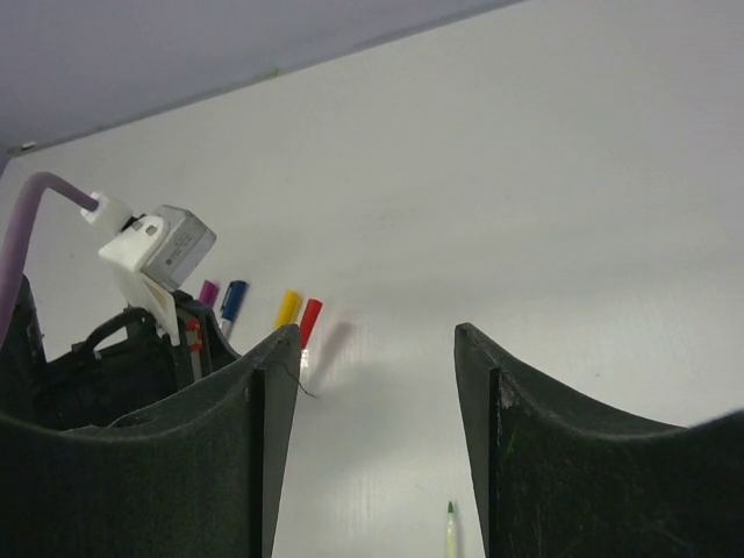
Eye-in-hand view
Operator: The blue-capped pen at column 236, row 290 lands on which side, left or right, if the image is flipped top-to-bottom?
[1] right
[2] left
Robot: [2] left
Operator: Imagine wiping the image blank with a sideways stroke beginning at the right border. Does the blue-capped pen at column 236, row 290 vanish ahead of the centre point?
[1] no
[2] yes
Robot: [1] no
